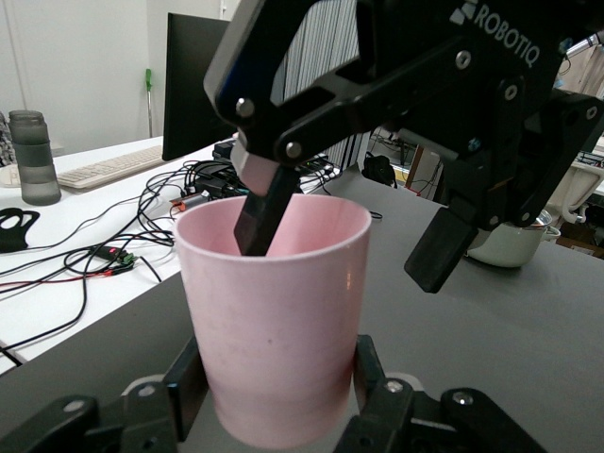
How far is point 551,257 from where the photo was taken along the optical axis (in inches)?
43.21

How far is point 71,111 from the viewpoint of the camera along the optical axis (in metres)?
2.111

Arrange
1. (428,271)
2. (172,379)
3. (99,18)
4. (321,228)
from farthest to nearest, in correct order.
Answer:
1. (99,18)
2. (428,271)
3. (321,228)
4. (172,379)

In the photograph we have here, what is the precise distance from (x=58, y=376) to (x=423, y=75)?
59.7 centimetres

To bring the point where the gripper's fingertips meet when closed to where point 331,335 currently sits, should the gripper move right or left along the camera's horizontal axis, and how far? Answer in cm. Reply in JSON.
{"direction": "right", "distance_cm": 1.9}

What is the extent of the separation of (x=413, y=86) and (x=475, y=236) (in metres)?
0.094

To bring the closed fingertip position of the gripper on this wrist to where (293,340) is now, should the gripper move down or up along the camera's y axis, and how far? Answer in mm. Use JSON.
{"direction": "up", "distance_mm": 30}

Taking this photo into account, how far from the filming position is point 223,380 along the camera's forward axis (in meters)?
0.123

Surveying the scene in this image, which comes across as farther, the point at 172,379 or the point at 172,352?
the point at 172,352

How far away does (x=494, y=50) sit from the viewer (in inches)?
5.18

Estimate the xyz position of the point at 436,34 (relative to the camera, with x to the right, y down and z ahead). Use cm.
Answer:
(4.4, -6.6, 12.2)

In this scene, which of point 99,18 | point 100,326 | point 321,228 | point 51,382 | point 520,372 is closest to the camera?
point 321,228

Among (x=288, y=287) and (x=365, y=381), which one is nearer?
(x=288, y=287)

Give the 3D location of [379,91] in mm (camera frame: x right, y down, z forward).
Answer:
(25, -46, 120)

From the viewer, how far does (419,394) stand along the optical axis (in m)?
0.116

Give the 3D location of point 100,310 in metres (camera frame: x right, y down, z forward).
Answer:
(-0.353, 0.137, 0.627)

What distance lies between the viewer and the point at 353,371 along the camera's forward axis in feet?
0.476

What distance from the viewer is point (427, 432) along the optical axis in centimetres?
10.3

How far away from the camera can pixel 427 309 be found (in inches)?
30.51

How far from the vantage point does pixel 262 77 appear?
113 mm

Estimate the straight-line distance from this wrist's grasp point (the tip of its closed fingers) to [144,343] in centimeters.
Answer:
49.1

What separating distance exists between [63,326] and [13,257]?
0.784 ft

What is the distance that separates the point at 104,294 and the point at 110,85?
2.089 meters

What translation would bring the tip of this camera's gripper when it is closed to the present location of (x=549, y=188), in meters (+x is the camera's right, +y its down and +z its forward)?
(0.130, -0.083, 0.013)

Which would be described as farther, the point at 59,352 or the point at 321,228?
the point at 59,352

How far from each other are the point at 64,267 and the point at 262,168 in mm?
739

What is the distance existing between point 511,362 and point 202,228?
727mm
